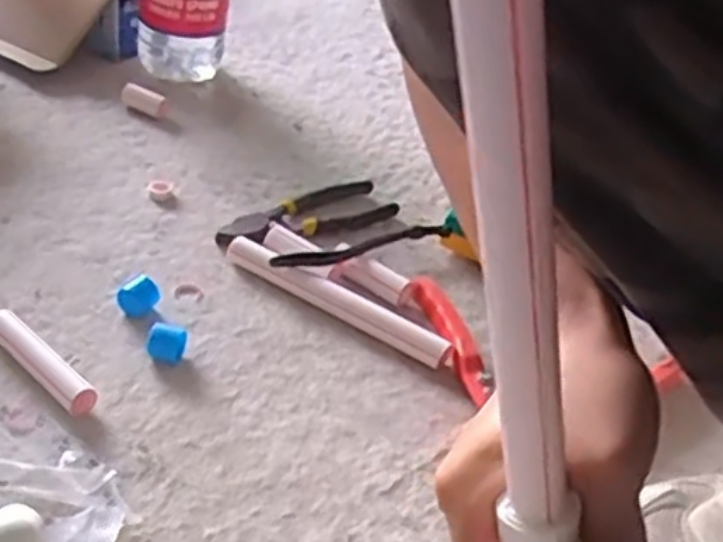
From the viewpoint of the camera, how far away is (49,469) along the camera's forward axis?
46.6 cm

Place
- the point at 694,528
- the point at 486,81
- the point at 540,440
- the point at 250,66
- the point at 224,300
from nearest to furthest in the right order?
the point at 486,81 → the point at 540,440 → the point at 694,528 → the point at 224,300 → the point at 250,66

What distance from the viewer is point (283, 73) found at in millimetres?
971

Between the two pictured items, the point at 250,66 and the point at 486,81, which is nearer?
the point at 486,81

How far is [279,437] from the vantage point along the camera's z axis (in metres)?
0.533

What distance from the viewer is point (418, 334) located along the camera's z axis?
0.635 m

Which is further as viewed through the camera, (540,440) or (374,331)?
(374,331)

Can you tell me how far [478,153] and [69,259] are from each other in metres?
0.454

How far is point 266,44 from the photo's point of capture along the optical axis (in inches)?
40.21

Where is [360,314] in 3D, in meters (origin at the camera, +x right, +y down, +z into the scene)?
(-0.003, 0.032, 0.648)

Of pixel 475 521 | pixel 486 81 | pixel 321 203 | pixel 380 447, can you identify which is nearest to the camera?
pixel 486 81

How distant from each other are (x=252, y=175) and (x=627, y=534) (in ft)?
1.646

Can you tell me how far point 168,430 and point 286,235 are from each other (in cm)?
21.9

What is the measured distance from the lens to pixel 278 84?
941 millimetres

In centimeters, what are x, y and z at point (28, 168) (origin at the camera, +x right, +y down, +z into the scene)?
(-27.7, -8.6, 71.6)

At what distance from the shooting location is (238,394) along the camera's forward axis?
0.556 metres

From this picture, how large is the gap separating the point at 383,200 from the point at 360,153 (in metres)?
0.086

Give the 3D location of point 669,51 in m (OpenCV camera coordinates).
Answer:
(0.075, -0.054, 0.249)

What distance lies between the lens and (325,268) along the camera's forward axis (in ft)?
2.146

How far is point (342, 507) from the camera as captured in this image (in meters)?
0.498

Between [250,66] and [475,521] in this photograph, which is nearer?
[475,521]

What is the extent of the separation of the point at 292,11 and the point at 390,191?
41.3cm

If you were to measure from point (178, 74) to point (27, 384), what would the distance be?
0.493 metres
